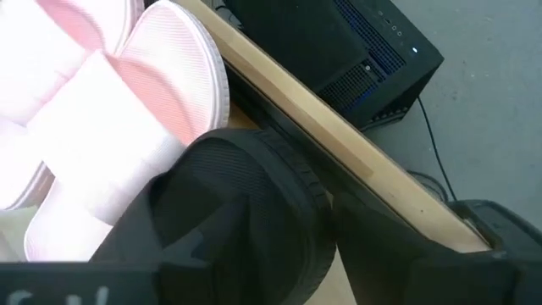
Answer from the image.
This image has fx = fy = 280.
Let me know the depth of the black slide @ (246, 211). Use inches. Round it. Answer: 4 in
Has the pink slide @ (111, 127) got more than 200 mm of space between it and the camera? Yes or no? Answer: no
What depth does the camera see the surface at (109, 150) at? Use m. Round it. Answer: 0.16 m
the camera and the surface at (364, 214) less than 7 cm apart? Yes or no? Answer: no
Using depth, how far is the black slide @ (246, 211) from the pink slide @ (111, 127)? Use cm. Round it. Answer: 12 cm
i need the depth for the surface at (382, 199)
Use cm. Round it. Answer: 20 cm
